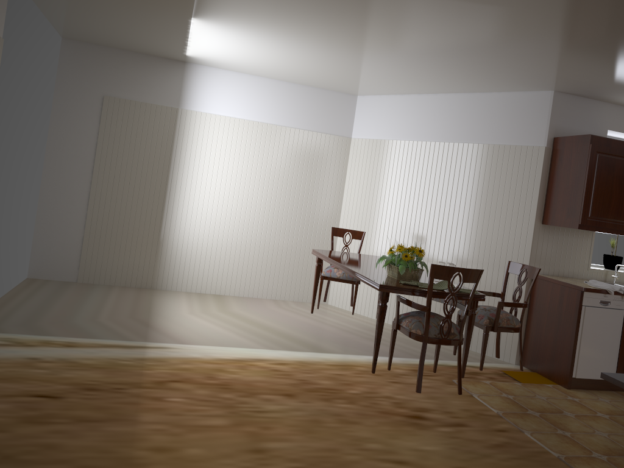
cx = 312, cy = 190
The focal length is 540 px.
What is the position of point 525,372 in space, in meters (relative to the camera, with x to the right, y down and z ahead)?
(1.80, 1.53, 4.55)

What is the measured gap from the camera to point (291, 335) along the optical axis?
468cm

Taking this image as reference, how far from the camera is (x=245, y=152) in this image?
234 inches

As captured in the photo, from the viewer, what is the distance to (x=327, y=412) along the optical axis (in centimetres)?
313

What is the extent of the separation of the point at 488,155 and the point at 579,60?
1441 millimetres

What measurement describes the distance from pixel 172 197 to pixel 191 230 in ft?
1.32

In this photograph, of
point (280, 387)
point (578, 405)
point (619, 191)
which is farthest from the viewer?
point (619, 191)

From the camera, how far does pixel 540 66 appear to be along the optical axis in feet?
13.5

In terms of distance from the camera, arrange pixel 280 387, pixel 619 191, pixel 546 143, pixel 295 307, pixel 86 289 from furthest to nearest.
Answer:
pixel 295 307 → pixel 86 289 → pixel 546 143 → pixel 619 191 → pixel 280 387

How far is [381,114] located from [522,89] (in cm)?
159

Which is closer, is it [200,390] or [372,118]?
[200,390]

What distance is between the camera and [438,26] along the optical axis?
3543 millimetres

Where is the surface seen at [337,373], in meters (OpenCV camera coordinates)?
(0.19, 1.30, 3.85)

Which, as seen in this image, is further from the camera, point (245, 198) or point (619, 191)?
point (245, 198)

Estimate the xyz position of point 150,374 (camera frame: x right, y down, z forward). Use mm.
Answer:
(-999, 1134, 3327)

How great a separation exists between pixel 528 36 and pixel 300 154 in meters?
3.10

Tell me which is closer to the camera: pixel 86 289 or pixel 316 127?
pixel 86 289

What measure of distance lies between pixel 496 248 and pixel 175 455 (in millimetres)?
3522

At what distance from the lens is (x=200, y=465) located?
7.72 feet

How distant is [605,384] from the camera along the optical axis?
4.32 m

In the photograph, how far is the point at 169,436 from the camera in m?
2.58

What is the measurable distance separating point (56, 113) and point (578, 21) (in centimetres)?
475

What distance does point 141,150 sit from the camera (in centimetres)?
567
